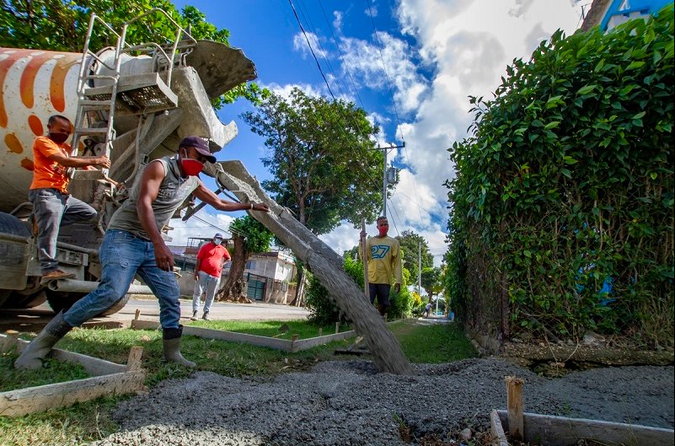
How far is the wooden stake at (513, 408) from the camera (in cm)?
171.0
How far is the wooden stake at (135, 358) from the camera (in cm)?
256.6
